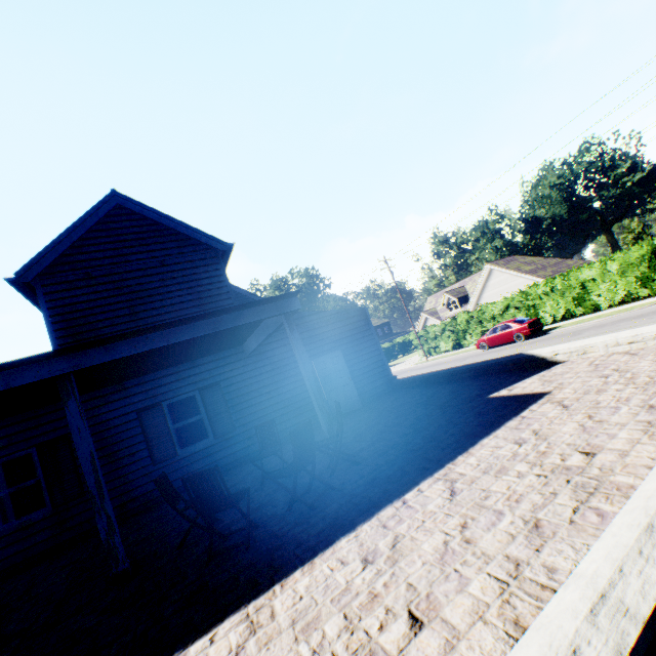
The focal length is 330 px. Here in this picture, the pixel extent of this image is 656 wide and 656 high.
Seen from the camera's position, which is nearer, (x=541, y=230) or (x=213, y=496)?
(x=213, y=496)

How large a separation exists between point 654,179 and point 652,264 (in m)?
73.3

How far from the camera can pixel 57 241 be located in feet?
30.1

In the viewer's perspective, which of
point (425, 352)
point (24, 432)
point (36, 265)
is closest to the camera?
point (24, 432)

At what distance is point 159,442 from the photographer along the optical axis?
30.9 feet

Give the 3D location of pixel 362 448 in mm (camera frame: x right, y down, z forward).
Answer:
(698, 2447, 6664)

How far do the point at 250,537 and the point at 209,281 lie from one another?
865 cm

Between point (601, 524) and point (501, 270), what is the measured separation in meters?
39.8

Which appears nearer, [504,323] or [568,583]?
[568,583]

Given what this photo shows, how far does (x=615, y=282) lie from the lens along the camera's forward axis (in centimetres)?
2234

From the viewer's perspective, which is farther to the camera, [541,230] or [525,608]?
[541,230]

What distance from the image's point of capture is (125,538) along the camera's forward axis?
6781mm

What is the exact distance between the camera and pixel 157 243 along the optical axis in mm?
10875

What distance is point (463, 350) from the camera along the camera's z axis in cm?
3092

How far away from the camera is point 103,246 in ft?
33.4

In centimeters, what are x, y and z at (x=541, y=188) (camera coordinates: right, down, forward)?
(4712, -3085, 7231)

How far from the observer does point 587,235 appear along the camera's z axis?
3120 inches

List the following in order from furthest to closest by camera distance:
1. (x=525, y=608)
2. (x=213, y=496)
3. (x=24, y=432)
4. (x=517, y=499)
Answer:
1. (x=24, y=432)
2. (x=213, y=496)
3. (x=517, y=499)
4. (x=525, y=608)

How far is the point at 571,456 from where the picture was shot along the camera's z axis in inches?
136

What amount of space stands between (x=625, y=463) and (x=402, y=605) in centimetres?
239

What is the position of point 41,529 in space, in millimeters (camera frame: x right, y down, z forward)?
(-6964, 4896, 7973)

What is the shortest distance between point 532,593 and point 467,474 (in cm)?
190

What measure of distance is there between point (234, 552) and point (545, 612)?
12.4 ft
